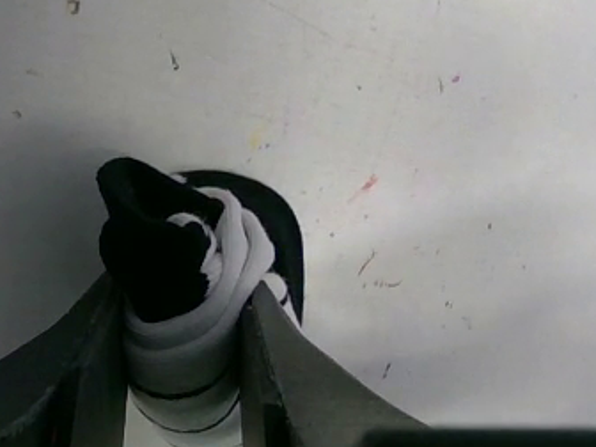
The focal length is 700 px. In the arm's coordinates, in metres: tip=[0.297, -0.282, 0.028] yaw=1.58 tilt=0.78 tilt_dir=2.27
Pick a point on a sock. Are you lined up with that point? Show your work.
Sock: at (188, 242)
Where the gripper would land if lowered vertically: (144, 257)
Error right in the picture ~ -0.007 m (measured parallel to the ground, though from here the point appears right of the landing spot)
Error up in the picture ~ 0.018 m
Picture right, in the arm's axes = (cos(yaw), sin(yaw)) = (cos(1.58), sin(1.58)) = (-0.009, 1.000)
Picture up, in the arm's axes = (-sin(yaw), cos(yaw)) = (-1.000, -0.009)
Move = error right * picture right + error up * picture up = -0.007 * (-0.009, 1.000) + 0.018 * (-1.000, -0.009) = (-0.018, -0.007) m
New position = tip + move = (0.297, -0.282) + (-0.018, -0.007) = (0.279, -0.289) m
Length of the move = sqrt((-0.018)**2 + (-0.007)**2) = 0.019 m
Lined up (within 0.02 m)? 0.019 < 0.02, so yes
